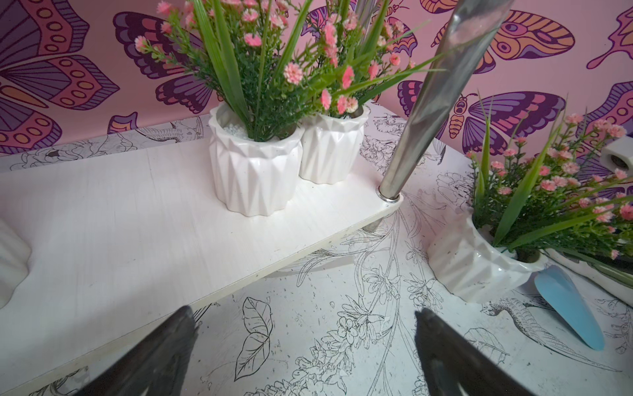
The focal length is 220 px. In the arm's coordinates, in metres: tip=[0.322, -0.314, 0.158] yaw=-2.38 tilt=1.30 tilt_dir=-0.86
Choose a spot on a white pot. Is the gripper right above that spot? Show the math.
White pot: pixel (475, 271)
Where the gripper would land: (279, 386)
Gap right in the image ≈ 0.206 m
Gap up in the image ≈ 0.088 m
Image right, in the arm's axes = (cos(yaw), sin(yaw)) = (cos(-2.38), sin(-2.38)) = (-0.724, -0.690)
Image up, in the arm's axes = (-sin(yaw), cos(yaw)) = (0.690, -0.724)
Move = gap right · image right + gap up · image up = 0.206 · (-0.724, -0.690) + 0.088 · (0.690, -0.724) = (-0.088, -0.206) m
Goal = tip + move = (0.322, -0.314) + (-0.088, -0.206) = (0.234, -0.520) m
Distance to move = √((-0.088)² + (-0.206)²) = 0.224 m
Lined up (within 0.02 m)? 0.224 ≥ 0.02, so no
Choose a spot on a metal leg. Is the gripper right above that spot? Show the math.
Metal leg: pixel (478, 17)
Where the gripper would land: (279, 386)
Gap right in the image ≈ 0.115 m
Gap up in the image ≈ 0.167 m
Image right, in the arm's axes = (cos(yaw), sin(yaw)) = (cos(-2.38), sin(-2.38)) = (-0.724, -0.690)
Image up, in the arm's axes = (-sin(yaw), cos(yaw)) = (0.690, -0.724)
Move = gap right · image right + gap up · image up = 0.115 · (-0.724, -0.690) + 0.167 · (0.690, -0.724) = (0.032, -0.200) m
Goal = tip + move = (0.322, -0.314) + (0.032, -0.200) = (0.354, -0.514) m
Distance to move = √(0.032² + (-0.200)²) = 0.203 m
Lined up (within 0.02 m)? 0.203 ≥ 0.02, so no
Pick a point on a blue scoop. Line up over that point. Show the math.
Blue scoop: pixel (555, 285)
Where the gripper would land: (279, 386)
Gap right in the image ≈ 0.344 m
Gap up in the image ≈ 0.097 m
Image right, in the arm's axes = (cos(yaw), sin(yaw)) = (cos(-2.38), sin(-2.38)) = (-0.724, -0.690)
Image up, in the arm's axes = (-sin(yaw), cos(yaw)) = (0.690, -0.724)
Move = gap right · image right + gap up · image up = 0.344 · (-0.724, -0.690) + 0.097 · (0.690, -0.724) = (-0.182, -0.308) m
Goal = tip + move = (0.322, -0.314) + (-0.182, -0.308) = (0.140, -0.622) m
Distance to move = √((-0.182)² + (-0.308)²) = 0.358 m
Lined up already (within 0.02 m)? 0.358 ≥ 0.02, so no
